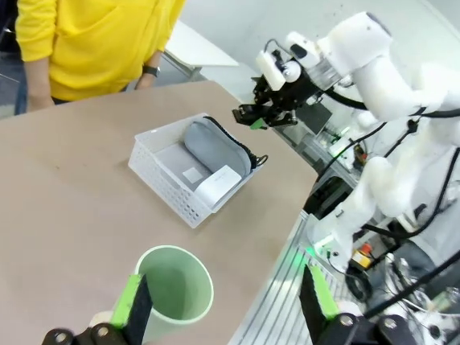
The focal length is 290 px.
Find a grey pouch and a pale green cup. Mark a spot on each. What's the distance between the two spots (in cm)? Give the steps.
Grey pouch: at (207, 140), depth ≈ 70.4 cm
Pale green cup: at (180, 285), depth ≈ 34.4 cm
Gap in the image plane ≈ 23.9 cm
Depth gap = 70.4 - 34.4 = 36.0 cm
Distance = √(gap in the image plane² + depth gap²) = √(23.9² + 36.0²) = 43.2 cm
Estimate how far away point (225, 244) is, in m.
0.60
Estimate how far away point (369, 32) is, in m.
0.39
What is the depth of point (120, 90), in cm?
83.1
